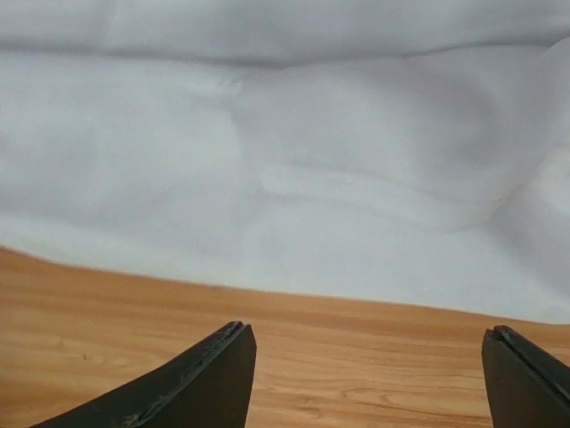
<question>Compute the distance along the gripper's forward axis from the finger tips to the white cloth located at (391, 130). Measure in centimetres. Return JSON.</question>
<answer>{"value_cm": 12.6}</answer>
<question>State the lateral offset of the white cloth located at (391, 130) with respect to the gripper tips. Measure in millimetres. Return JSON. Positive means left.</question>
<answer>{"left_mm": -12}</answer>
